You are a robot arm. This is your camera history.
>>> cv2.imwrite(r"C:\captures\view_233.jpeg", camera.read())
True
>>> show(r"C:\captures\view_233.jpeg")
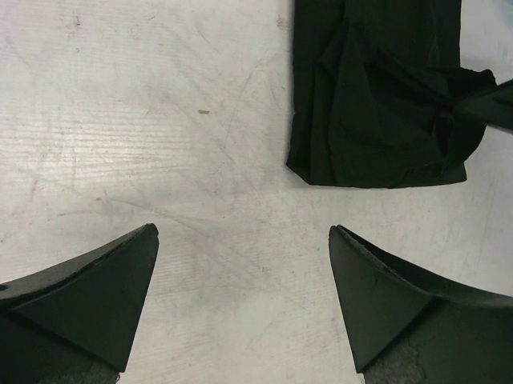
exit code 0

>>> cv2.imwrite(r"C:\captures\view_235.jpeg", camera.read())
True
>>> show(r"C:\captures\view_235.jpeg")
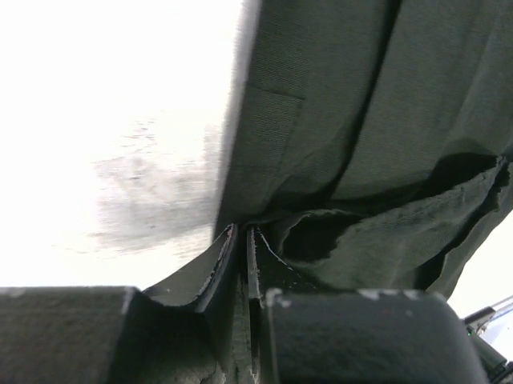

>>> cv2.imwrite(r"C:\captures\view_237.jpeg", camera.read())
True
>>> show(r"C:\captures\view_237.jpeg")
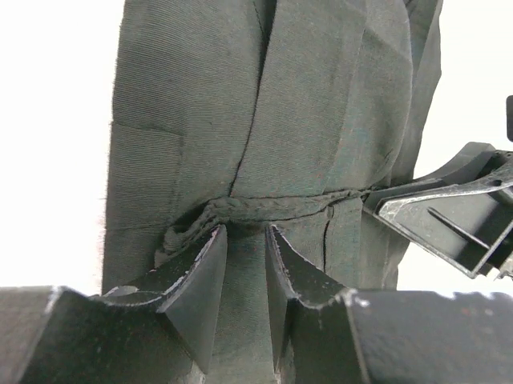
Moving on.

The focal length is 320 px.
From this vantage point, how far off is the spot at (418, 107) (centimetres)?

About 27.0 cm

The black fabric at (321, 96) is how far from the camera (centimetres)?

About 15.7 cm

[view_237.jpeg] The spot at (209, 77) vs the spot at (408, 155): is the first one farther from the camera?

No

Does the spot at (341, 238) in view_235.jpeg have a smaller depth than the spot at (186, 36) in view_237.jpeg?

No

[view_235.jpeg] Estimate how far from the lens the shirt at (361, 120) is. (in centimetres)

About 14.1 cm

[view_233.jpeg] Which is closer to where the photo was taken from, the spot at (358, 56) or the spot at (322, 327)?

The spot at (358, 56)

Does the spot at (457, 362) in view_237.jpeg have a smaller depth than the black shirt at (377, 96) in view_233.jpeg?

Yes

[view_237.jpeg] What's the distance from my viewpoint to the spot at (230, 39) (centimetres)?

About 11.9 cm

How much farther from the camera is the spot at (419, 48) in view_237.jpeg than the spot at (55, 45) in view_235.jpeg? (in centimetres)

14.6 cm

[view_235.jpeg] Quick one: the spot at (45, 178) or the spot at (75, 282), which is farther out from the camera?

The spot at (75, 282)

